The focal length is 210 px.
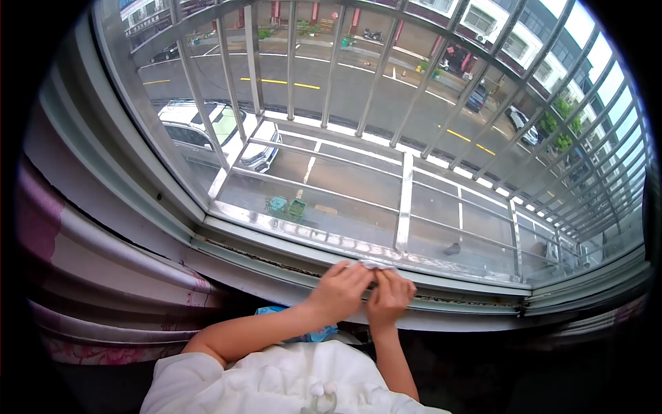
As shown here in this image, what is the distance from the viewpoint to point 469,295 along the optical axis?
462 millimetres

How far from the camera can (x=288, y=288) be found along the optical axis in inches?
18.46

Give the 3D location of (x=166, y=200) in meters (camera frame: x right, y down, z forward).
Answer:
(-0.330, -0.025, 0.310)

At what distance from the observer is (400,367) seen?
1.095 ft

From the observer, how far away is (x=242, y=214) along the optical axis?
1.682ft

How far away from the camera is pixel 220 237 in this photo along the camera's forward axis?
450 mm

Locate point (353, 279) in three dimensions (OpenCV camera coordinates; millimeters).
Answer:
(28, 113, 354)

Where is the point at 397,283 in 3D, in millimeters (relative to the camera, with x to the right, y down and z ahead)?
(110, 129, 363)

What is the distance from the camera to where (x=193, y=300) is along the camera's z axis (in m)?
0.36

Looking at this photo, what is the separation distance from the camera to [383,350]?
347 mm

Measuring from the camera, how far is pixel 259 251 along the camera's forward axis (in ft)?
1.42

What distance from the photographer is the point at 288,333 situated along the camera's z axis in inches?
12.55
